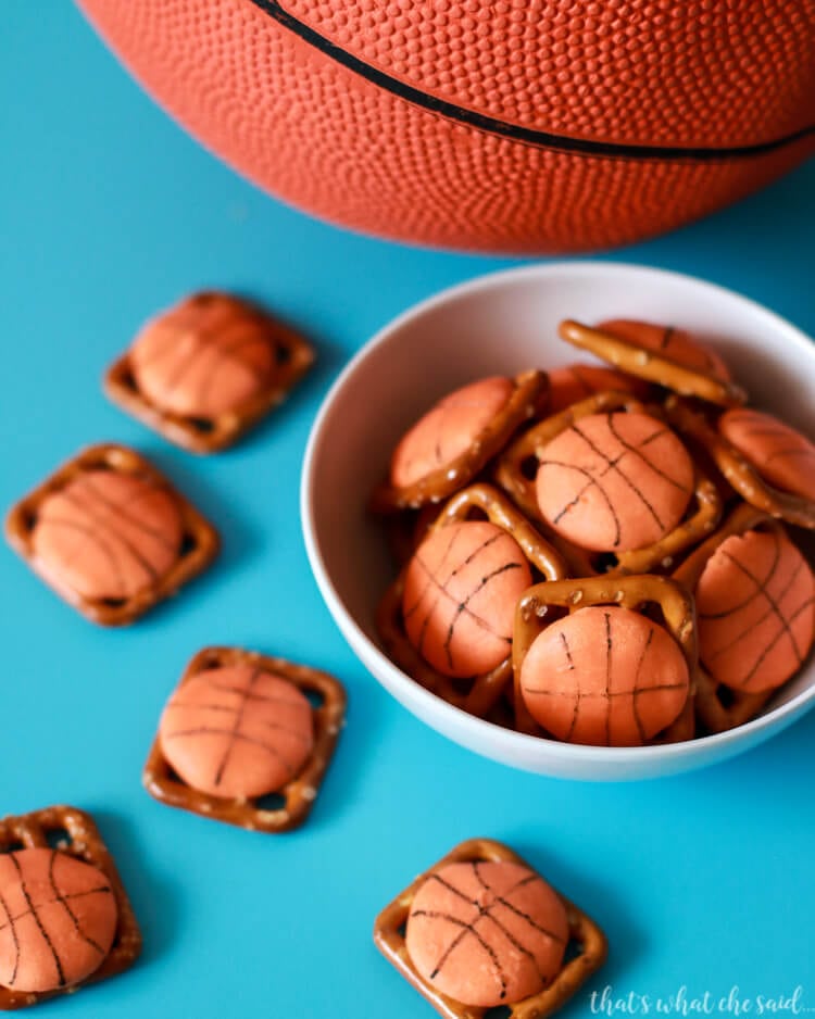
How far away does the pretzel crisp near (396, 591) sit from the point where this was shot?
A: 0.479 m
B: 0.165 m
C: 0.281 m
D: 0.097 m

C

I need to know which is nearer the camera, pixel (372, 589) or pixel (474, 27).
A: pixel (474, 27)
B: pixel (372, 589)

A

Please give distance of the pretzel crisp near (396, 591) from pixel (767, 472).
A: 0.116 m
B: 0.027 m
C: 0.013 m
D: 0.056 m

D

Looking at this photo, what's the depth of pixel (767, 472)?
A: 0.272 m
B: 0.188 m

A

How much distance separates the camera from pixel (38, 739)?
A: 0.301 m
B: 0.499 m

A

